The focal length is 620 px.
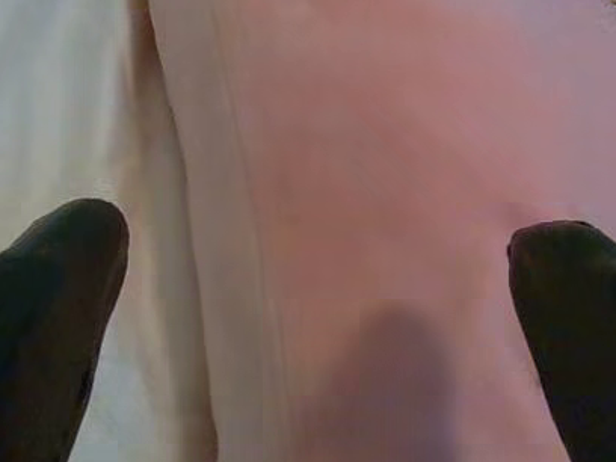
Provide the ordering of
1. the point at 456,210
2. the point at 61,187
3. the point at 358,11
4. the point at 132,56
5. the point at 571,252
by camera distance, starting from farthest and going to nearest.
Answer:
the point at 132,56
the point at 61,187
the point at 358,11
the point at 456,210
the point at 571,252

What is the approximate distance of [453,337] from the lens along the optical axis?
0.131 metres

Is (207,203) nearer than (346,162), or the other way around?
(346,162)

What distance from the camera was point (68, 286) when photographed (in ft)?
0.253

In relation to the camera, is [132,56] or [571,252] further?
[132,56]

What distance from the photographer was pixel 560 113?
0.566 ft

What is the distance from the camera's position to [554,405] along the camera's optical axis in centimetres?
9.4

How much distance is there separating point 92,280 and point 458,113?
0.340 ft

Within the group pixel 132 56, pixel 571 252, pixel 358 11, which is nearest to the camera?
pixel 571 252

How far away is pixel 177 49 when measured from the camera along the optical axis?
208 mm

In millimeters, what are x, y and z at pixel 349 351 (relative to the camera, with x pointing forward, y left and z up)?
(137, -9, -26)

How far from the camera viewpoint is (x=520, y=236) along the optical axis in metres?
0.108

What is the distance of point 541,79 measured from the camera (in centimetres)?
17.3

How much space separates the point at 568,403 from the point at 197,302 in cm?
15.4

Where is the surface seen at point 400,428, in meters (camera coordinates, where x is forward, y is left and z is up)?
(0.128, -0.018, -0.039)

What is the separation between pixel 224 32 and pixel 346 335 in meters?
0.102

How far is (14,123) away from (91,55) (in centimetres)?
5.1

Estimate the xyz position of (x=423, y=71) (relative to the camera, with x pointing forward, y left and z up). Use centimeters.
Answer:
(16.1, -3.0, 4.2)

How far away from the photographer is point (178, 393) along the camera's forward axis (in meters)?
0.206

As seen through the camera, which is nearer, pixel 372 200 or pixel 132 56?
pixel 372 200

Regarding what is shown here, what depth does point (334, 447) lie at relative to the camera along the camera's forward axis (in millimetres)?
132

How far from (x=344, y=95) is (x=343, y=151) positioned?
0.016 meters

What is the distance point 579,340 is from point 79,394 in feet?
0.223
